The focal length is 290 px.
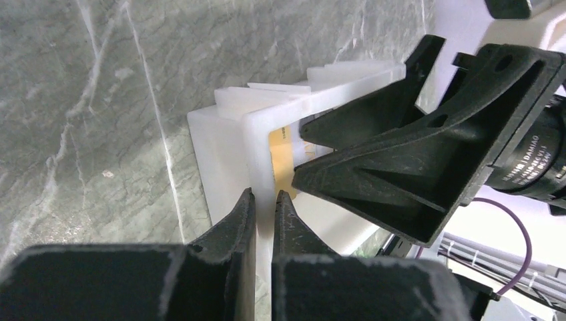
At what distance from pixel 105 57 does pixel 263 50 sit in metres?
0.103

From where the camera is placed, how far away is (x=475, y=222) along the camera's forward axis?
2.150ft

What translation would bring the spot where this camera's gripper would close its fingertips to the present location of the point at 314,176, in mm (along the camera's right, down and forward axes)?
(24, -10, 10)

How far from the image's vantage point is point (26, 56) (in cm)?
12.2

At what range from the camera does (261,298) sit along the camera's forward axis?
0.273 m

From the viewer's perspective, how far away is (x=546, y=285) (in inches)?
23.50

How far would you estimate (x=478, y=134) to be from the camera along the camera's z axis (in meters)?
0.132

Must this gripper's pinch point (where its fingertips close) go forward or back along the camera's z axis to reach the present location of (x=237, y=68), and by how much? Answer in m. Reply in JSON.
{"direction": "forward", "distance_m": 0.047}

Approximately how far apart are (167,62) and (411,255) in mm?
554

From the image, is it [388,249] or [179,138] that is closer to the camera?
[179,138]

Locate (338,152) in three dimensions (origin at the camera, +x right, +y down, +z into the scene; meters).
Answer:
(0.031, -0.005, 0.156)

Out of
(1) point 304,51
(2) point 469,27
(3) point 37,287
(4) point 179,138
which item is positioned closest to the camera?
(3) point 37,287

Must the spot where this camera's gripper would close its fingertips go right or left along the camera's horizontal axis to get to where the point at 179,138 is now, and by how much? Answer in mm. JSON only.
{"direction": "left", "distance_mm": 58}

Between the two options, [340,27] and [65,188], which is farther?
[340,27]

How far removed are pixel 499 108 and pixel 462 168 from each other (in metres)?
0.031

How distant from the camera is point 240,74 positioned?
20.0cm

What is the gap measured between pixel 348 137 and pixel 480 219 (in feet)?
1.917

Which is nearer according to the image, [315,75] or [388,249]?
[315,75]

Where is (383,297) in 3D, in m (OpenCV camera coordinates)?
(0.011, 0.014, 0.031)

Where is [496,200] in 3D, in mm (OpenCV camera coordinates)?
(439, 79, 584)

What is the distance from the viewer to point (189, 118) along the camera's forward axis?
0.178 meters

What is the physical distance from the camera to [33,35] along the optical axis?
0.401 feet

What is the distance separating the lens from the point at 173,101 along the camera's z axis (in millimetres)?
171

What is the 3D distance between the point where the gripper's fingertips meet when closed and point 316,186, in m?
0.029

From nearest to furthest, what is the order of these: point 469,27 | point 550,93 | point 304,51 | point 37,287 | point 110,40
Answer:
point 37,287 < point 550,93 < point 110,40 < point 304,51 < point 469,27

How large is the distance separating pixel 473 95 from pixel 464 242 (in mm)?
713
